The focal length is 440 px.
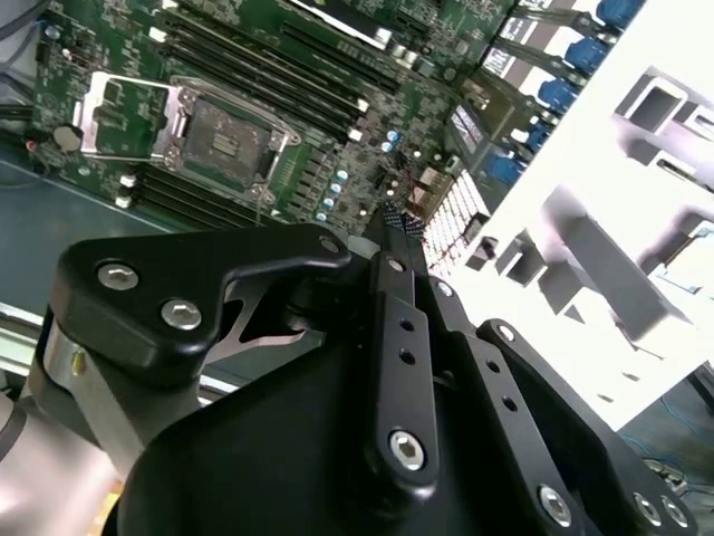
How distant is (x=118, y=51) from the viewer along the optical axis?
314mm

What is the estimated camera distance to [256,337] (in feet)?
0.35

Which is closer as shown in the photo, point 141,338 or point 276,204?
point 141,338

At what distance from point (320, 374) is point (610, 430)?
64mm

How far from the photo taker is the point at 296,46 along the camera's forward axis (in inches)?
12.08

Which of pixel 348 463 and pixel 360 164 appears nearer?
pixel 348 463

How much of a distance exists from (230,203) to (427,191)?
163mm

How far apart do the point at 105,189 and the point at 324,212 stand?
185 mm

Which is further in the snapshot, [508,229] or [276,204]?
[276,204]

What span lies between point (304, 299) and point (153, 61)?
29.1cm

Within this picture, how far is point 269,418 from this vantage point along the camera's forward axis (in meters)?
0.07

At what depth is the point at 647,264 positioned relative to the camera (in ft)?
1.31

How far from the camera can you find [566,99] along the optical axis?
7.85 inches

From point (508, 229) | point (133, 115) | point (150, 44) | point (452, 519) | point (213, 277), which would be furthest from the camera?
point (133, 115)

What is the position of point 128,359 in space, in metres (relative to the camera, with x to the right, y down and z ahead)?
(-0.036, 0.015, 0.070)

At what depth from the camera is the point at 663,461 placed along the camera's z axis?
1.84m

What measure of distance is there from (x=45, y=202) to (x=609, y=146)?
44.5cm

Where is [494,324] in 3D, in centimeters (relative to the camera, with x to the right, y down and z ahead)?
(3.8, 1.6, 11.9)

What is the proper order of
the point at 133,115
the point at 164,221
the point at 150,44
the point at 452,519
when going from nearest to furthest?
the point at 452,519 < the point at 150,44 < the point at 133,115 < the point at 164,221

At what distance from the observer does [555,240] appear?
1.299ft

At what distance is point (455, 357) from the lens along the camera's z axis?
9.7 centimetres

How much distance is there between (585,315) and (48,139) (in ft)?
1.66

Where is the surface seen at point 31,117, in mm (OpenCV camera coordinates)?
(-258, -118, 349)
